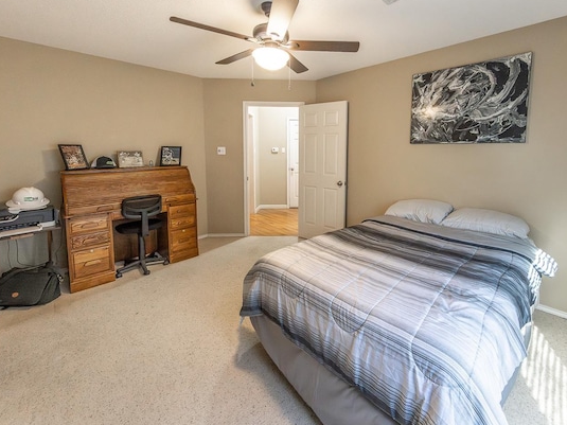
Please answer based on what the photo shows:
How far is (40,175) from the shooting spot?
3.37m

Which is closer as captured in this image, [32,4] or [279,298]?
[279,298]

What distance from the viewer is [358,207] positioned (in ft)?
14.0

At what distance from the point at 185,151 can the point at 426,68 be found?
327 centimetres

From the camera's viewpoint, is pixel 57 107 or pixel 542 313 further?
pixel 57 107

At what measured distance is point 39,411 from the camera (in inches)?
69.0

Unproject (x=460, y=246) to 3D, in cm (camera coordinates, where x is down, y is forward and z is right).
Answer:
(25, 225, 129)

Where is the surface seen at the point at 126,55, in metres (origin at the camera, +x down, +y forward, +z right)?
(-1.75, 3.60, -1.74)

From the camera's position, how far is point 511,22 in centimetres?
254

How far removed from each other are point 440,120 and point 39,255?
14.5 feet

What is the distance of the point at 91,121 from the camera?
3666 millimetres

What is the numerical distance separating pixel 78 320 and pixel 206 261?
1.52m

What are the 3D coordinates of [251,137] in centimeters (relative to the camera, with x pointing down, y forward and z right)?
(-155, 654, -64)

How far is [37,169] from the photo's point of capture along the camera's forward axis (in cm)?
335

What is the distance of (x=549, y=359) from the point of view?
203 cm

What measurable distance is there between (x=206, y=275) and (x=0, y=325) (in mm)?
1679

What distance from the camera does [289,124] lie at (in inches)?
278

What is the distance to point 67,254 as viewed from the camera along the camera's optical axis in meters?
3.40

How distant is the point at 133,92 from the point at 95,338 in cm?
289

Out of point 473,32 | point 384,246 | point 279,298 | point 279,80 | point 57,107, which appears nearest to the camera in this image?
point 279,298

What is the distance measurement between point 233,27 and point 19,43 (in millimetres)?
2133

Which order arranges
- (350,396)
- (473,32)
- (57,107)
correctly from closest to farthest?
(350,396)
(473,32)
(57,107)

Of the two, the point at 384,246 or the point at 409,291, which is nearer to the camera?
the point at 409,291
